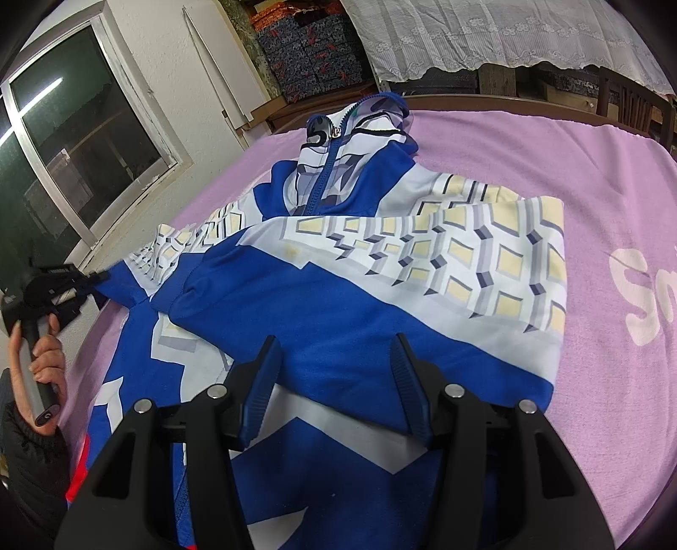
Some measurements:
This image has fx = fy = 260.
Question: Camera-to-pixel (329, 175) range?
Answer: 227 mm

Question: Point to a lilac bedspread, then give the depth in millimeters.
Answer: (528, 169), 179 mm

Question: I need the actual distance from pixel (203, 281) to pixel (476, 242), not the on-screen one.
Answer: 203 mm

